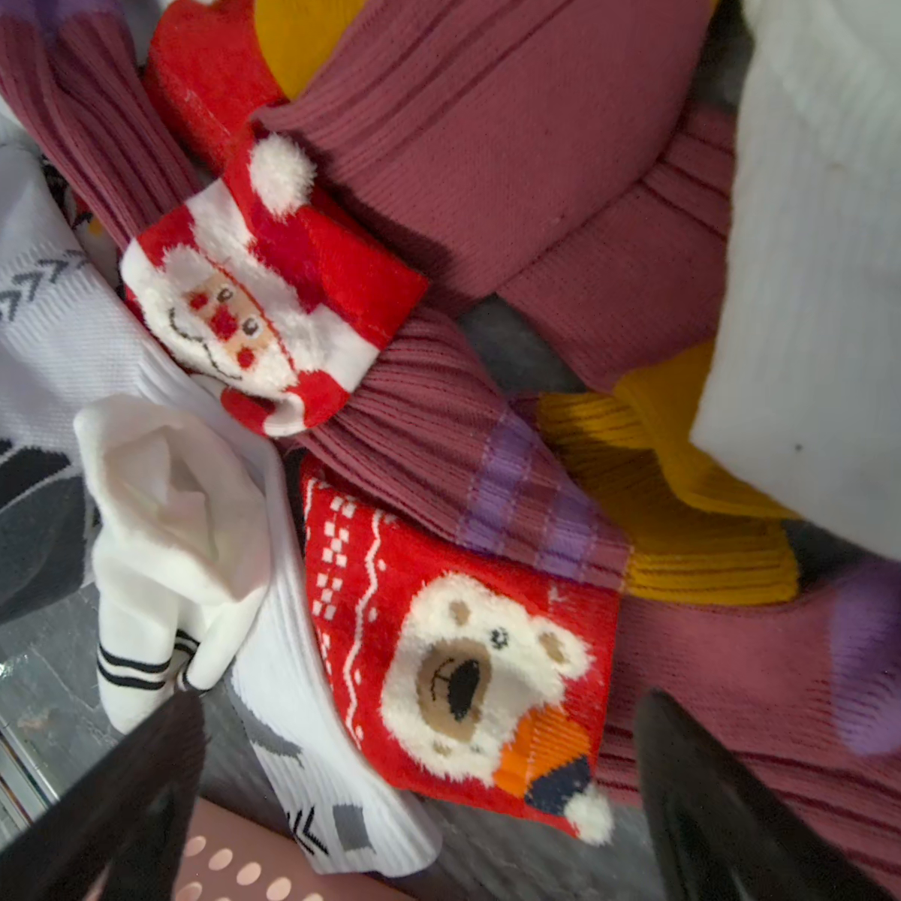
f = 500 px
Prompt: Which direction and how far sideways to align the fingertips with the white sock near (182, 546) (centimeters)? Digits only. Use signs: + is right.
Response: -6.6

Prompt: Give the depth of the white sock near (182, 546) relative to the camera. (in centimeters) Digits only.
Response: 14.2

